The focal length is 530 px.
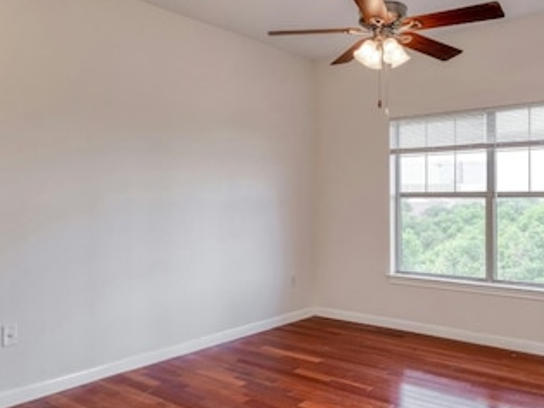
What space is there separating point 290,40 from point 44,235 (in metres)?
2.84

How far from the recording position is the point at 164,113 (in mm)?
4253

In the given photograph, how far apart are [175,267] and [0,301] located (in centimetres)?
134

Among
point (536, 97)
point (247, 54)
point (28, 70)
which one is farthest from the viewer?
point (247, 54)

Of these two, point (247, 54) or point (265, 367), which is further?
point (247, 54)

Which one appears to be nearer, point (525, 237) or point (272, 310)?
point (525, 237)

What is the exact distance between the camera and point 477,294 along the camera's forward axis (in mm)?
4527

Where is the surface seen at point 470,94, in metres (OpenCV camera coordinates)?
(1.76, -0.97, 4.55)

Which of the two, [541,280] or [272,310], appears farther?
[272,310]

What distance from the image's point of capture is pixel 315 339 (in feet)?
15.6

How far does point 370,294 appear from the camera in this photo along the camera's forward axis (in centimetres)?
529

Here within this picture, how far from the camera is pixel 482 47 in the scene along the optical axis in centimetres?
447

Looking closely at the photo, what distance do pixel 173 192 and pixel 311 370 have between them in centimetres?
178

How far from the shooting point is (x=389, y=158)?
5.14 m

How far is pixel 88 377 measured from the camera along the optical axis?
375cm

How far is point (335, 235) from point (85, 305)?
271 centimetres

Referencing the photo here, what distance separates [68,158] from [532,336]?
12.6 feet

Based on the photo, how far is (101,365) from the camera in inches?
151

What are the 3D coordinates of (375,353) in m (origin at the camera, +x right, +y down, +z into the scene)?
(0.86, 1.24, 4.30)

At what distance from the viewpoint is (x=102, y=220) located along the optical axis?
12.6ft

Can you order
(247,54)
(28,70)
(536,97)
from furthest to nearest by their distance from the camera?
(247,54), (536,97), (28,70)

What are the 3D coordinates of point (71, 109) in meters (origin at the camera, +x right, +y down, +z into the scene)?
(-1.36, -0.64, 3.68)

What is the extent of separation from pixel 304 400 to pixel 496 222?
238cm
